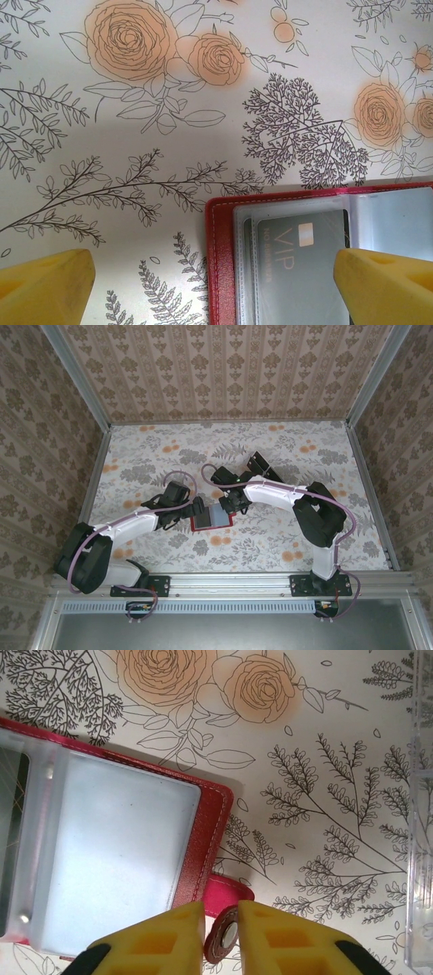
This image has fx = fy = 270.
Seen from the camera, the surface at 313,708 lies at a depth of 0.109 meters.
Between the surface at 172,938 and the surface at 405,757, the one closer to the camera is the surface at 172,938.
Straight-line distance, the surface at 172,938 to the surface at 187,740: 0.077 meters.
